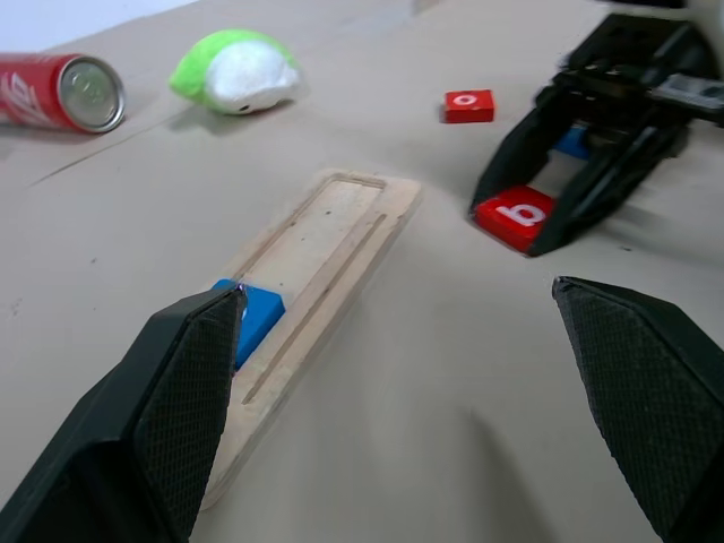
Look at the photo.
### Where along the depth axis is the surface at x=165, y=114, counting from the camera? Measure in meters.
0.345

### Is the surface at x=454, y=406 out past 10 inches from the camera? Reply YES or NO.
NO

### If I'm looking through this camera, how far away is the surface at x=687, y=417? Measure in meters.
0.062

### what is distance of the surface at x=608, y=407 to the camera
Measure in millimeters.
82

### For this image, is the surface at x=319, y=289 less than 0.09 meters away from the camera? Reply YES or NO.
NO

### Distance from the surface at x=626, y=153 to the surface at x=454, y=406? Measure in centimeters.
13.0

